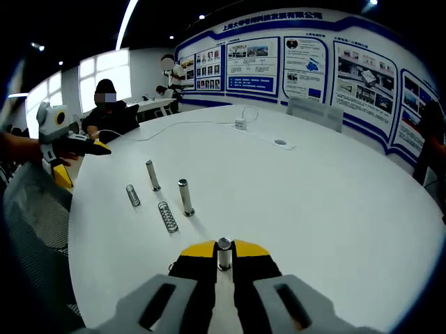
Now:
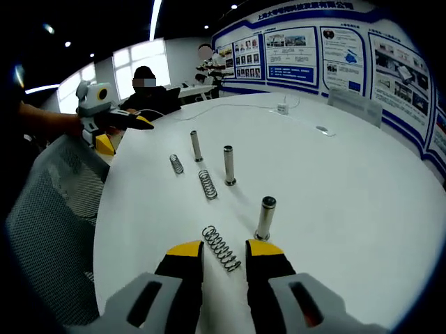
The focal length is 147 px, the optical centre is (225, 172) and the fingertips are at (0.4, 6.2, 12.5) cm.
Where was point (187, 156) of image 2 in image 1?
[144, 184]
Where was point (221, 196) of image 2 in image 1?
[181, 228]
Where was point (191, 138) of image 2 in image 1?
[147, 167]
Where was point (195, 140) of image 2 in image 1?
[151, 170]
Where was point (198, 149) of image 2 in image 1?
[155, 178]
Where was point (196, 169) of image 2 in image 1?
[154, 199]
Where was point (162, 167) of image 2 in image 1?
[120, 198]
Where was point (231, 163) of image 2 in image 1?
[187, 195]
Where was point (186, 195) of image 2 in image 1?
[147, 229]
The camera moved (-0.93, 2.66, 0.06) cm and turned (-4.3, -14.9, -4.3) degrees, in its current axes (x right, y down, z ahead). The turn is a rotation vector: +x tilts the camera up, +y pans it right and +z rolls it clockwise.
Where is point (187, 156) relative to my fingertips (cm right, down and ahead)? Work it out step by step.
Match in image 1: (144, 184)
Lens distortion: too large to triangulate
Depth by eye ≈ 29.0 cm
Right of the camera ≈ -7.8 cm
Down from the camera ≈ -3.3 cm
Offset = (right, down, depth) - fingertips = (-7.8, -3.3, 29.0) - (0.4, 6.2, 12.5) = (-8.2, -9.5, 16.5) cm
Would the fingertips close on that exact spot? no
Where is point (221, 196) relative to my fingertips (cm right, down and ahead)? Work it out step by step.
Match in image 1: (181, 228)
Lens distortion: too large to triangulate
Depth by eye ≈ 19.7 cm
Right of the camera = (x - centre x) × depth / focal length = (221 - 225) × 19.7 / 147 = -0.5 cm
Down from the camera = (y - centre y) × depth / focal length = (196 - 172) × 19.7 / 147 = 3.2 cm
Offset = (right, down, depth) - fingertips = (-0.5, 3.2, 19.7) - (0.4, 6.2, 12.5) = (-0.9, -3.0, 7.2) cm
Would the fingertips close on that exact spot? no
